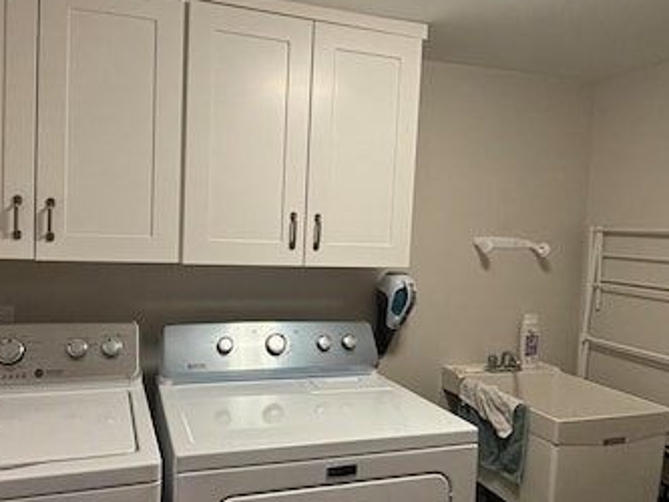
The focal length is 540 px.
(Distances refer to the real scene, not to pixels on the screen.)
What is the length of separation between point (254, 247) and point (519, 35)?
4.24 feet

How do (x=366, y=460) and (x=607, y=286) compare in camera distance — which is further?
(x=607, y=286)

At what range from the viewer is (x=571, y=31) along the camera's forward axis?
6.77 ft

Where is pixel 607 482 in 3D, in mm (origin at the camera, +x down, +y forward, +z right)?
(803, 1926, 932)

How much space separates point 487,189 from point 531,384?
908 millimetres

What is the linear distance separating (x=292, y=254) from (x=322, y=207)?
19cm

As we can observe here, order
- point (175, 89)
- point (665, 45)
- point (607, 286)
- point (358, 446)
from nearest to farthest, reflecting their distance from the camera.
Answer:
point (358, 446) → point (175, 89) → point (665, 45) → point (607, 286)

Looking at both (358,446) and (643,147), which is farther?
(643,147)

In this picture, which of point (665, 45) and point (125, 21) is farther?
point (665, 45)

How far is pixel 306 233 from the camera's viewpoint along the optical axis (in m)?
1.83

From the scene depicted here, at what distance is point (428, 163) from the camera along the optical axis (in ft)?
7.95

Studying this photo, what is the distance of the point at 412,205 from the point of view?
2.20 metres

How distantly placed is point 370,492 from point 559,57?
1.96m

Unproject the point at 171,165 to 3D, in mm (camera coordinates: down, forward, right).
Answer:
(-265, 1640, -513)

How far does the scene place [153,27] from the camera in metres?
1.60

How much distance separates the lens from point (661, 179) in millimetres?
2411

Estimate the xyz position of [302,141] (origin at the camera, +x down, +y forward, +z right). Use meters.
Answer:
(-0.36, 1.80, -0.12)

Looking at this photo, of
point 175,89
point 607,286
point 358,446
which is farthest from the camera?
point 607,286

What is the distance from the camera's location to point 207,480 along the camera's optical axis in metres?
1.19

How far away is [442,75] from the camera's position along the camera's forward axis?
2437 mm

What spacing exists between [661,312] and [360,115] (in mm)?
1546

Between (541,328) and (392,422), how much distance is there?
4.79ft

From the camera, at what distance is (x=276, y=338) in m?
1.85
